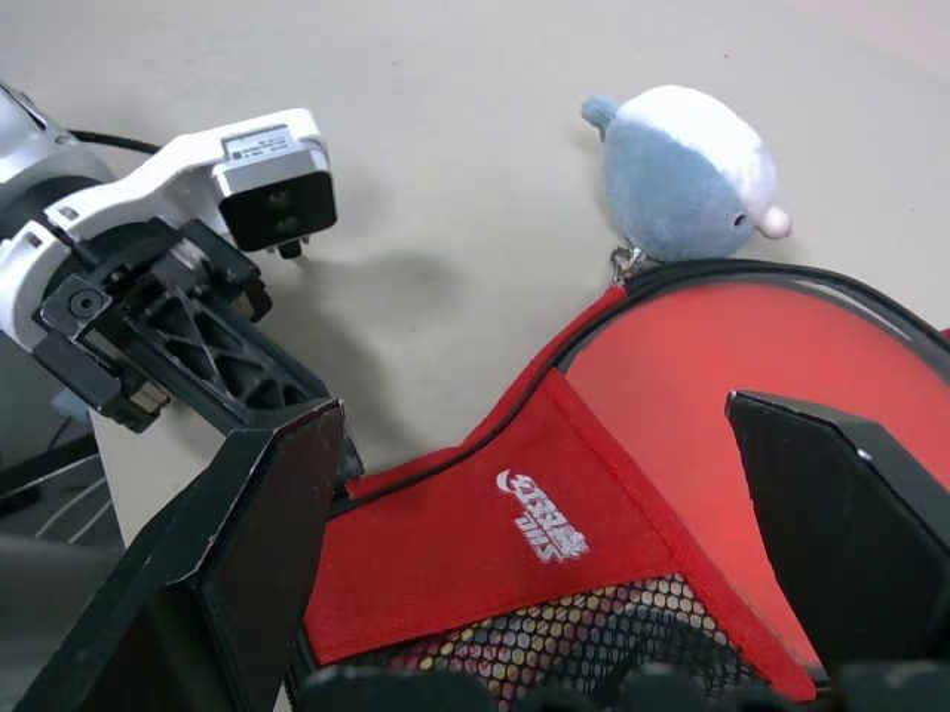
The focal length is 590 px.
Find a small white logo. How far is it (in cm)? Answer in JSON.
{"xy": [544, 531], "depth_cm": 18.3}
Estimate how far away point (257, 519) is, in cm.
6.8
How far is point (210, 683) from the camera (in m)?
0.061
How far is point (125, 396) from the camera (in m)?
0.154
